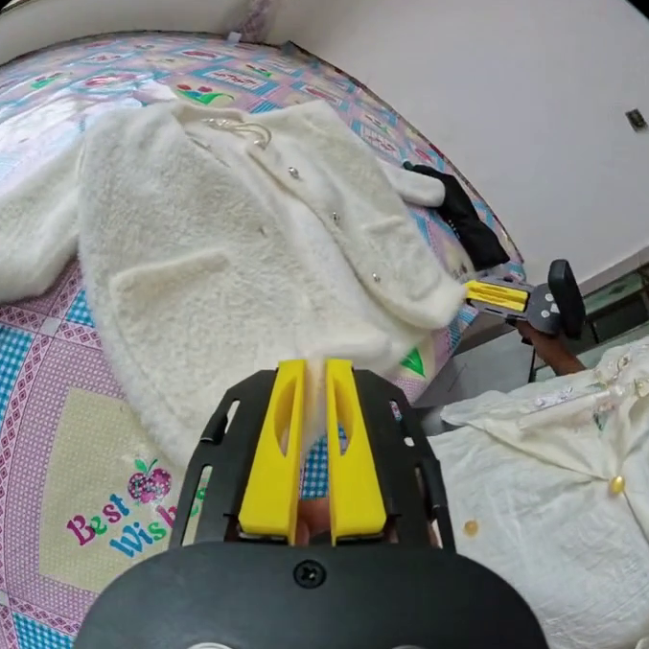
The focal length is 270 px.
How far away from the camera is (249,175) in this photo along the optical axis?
0.311 m

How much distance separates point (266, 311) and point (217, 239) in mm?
87

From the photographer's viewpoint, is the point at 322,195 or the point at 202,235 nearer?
the point at 202,235

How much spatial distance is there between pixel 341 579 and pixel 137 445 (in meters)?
0.192

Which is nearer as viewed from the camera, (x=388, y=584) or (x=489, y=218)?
(x=388, y=584)

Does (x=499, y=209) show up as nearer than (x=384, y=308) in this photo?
No

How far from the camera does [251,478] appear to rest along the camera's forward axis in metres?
0.066

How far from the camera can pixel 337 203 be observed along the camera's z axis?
370 millimetres

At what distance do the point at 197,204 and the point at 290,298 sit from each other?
0.450ft

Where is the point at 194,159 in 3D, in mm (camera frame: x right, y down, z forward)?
(-136, -181, 244)

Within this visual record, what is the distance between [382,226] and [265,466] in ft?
1.341

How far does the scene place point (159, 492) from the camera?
0.152m

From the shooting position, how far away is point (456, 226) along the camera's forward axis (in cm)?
64.2

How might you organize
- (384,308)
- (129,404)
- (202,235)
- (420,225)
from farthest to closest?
(420,225) → (384,308) → (202,235) → (129,404)

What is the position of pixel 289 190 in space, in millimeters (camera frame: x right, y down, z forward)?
(-46, -180, 339)

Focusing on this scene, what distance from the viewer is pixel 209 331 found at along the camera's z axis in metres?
0.215

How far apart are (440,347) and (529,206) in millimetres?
928

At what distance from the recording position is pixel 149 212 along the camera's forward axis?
0.208m

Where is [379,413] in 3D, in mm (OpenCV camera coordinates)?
(20, 31, 91)

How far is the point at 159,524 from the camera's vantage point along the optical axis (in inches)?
5.49

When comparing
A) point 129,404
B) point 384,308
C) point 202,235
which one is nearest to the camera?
point 129,404

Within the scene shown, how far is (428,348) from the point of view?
1.282ft

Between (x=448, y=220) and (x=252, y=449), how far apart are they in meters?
0.754
